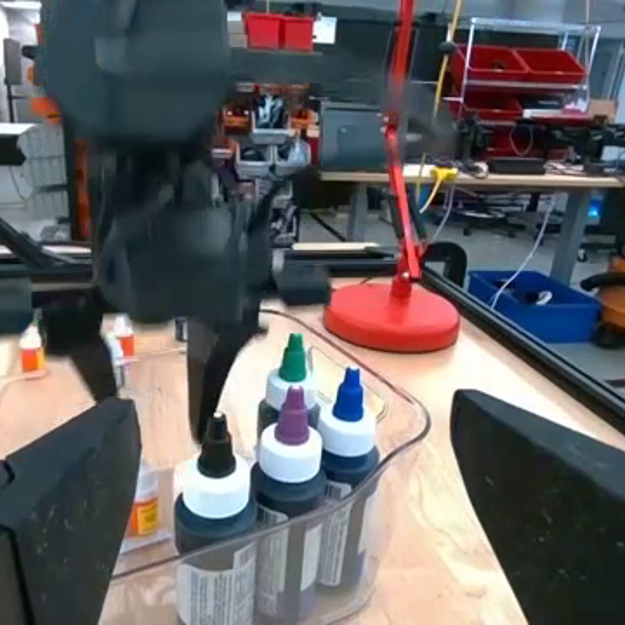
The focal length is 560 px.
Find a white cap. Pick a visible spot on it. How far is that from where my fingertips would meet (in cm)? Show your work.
Where the fingertips would meet: at (298, 410), depth ≈ 10.9 cm
White cap: at (216, 495), depth ≈ 22.1 cm
Forward = object depth − fingertip depth = 22.1 − 10.9 = 11.2 cm
Right of the fingertips ≈ -2.2 cm
Down from the fingertips ≈ 5.3 cm
Total distance = √(forward² + right² + down²) = √(11.2² + (-2.2)² + 5.3²) = 12.6 cm
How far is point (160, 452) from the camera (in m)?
0.396
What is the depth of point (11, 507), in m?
0.061
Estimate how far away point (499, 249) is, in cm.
345.6
